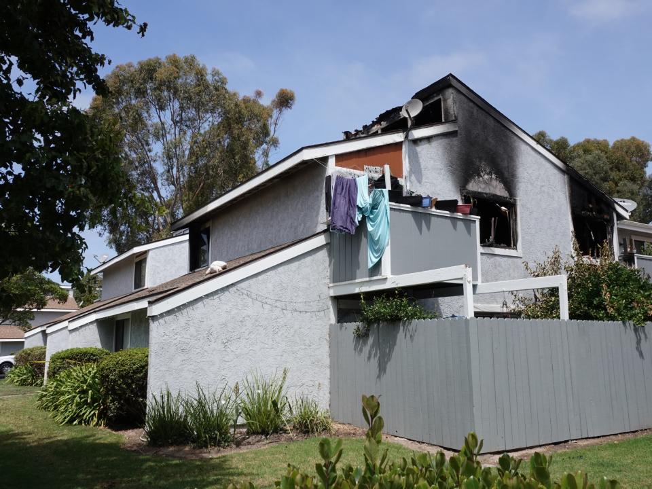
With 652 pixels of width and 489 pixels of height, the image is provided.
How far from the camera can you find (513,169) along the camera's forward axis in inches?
638

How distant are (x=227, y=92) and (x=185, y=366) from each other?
2566cm

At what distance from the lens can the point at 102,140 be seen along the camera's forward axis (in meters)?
7.28

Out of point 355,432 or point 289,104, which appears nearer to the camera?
point 355,432

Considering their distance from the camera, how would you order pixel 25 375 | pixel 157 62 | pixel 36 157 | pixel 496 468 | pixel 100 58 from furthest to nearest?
pixel 157 62
pixel 25 375
pixel 100 58
pixel 36 157
pixel 496 468

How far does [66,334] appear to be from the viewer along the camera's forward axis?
20484mm

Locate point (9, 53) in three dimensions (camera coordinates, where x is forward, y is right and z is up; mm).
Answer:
(7379, -4073, 2463)

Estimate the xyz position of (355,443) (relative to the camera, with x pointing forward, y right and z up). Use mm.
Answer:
(9891, 510, -3430)

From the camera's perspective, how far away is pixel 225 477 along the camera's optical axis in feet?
25.4

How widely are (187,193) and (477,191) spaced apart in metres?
22.2

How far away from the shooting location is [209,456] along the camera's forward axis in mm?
9367

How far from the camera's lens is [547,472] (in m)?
2.80

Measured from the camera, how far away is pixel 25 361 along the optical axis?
2606cm

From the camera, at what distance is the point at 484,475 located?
264 centimetres

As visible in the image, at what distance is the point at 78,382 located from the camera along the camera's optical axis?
44.7ft

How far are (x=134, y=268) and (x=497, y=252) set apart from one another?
14.9 metres

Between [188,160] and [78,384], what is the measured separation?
70.3 feet

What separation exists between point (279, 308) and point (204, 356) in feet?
6.08

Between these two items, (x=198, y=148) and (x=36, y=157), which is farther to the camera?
(x=198, y=148)

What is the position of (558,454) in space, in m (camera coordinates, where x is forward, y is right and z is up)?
(9.14, 3.71, -3.34)

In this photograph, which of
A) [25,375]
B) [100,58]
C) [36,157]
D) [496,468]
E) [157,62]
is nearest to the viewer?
[496,468]

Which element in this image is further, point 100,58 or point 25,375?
point 25,375

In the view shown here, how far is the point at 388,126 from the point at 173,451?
9.93m
